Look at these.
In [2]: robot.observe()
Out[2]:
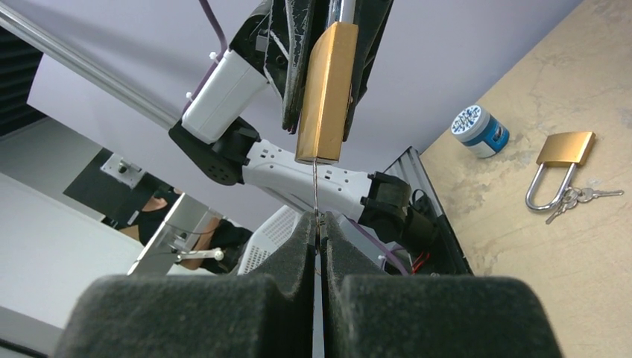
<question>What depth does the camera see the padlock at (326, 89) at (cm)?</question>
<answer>11.5</answer>
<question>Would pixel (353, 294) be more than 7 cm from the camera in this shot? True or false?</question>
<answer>false</answer>
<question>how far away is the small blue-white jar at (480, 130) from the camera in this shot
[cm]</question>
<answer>51.4</answer>
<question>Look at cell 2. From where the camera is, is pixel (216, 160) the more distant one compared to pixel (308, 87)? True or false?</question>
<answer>true</answer>
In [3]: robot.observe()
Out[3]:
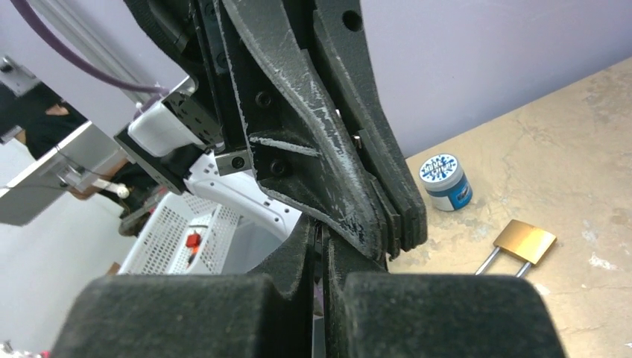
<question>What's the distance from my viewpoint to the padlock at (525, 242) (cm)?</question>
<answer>40.3</answer>
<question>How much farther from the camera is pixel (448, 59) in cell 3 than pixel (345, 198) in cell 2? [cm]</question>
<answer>9.1</answer>
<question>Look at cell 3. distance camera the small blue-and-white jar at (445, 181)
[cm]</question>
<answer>47.5</answer>
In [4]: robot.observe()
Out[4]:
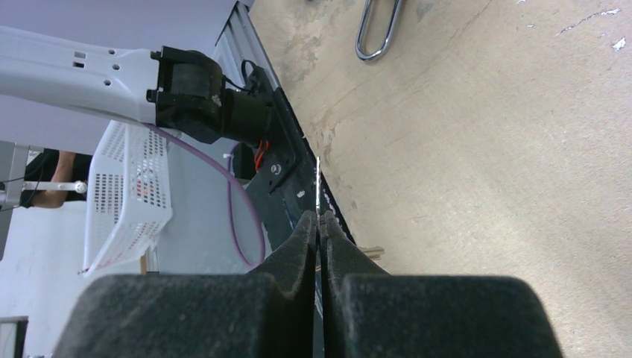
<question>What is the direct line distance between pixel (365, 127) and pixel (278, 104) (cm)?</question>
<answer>16.5</answer>
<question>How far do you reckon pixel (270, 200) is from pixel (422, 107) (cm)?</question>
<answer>22.4</answer>
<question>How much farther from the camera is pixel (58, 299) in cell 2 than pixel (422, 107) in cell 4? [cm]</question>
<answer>204.4</answer>
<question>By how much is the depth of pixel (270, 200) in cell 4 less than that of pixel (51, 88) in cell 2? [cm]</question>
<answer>49.2</answer>
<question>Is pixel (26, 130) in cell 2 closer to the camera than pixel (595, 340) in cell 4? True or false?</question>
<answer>false</answer>
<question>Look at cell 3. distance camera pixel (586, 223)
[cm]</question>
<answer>39.3</answer>
